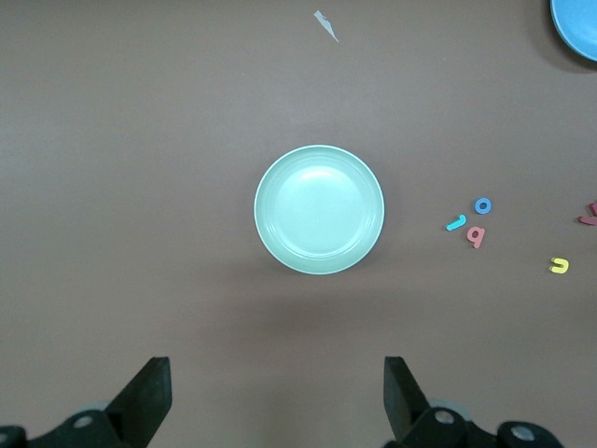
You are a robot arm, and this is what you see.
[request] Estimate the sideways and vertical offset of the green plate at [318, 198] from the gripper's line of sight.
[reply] That's 1.4 inches right and 2.9 inches up.
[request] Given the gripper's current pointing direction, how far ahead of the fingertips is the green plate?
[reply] About 16.2 inches.
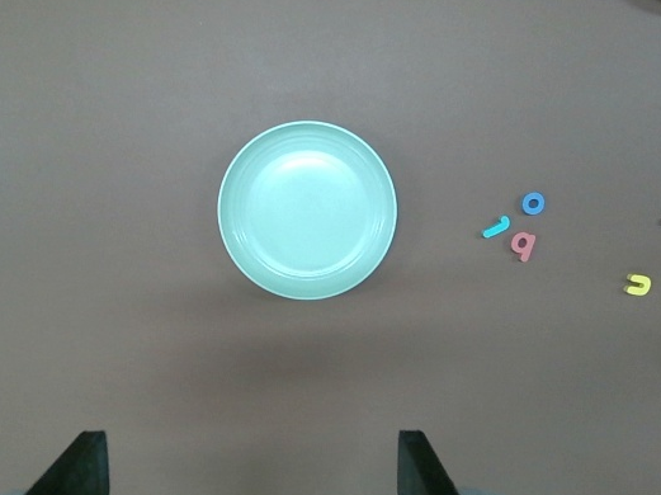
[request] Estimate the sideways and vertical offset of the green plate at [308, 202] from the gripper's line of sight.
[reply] That's 1.4 inches right and 3.4 inches up.
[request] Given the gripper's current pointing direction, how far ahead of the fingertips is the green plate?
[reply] About 16.0 inches.
